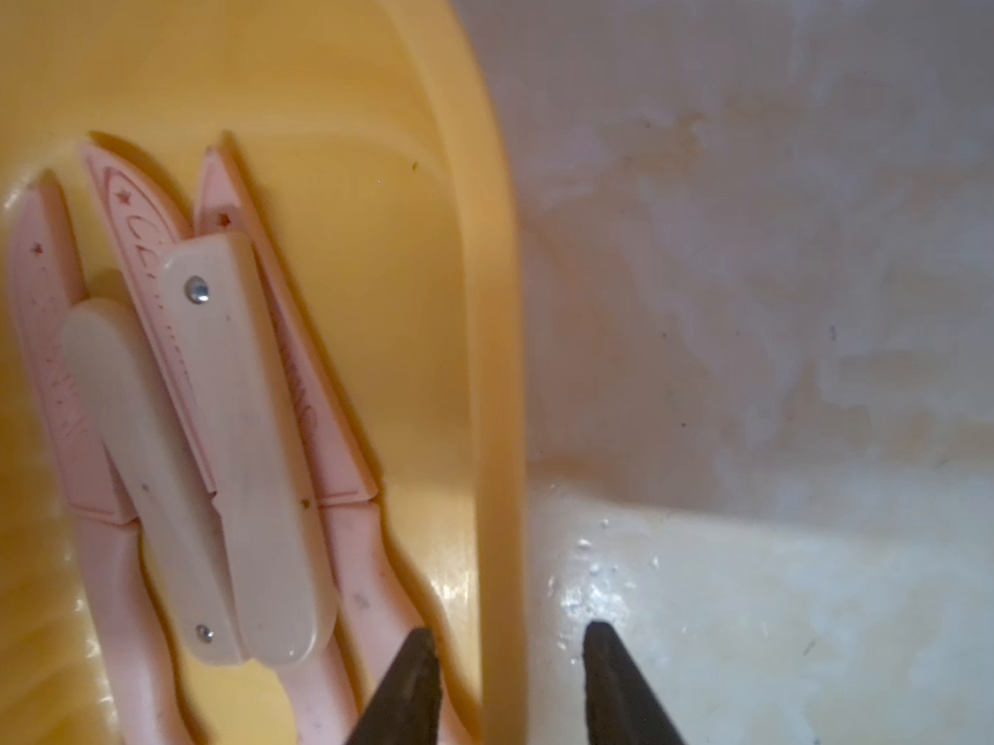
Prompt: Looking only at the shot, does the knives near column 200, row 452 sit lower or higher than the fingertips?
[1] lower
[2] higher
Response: 2

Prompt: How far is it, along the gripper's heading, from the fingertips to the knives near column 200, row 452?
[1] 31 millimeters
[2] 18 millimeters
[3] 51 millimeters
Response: 3

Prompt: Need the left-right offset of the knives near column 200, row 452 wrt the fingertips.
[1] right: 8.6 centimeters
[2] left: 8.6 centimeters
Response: 2

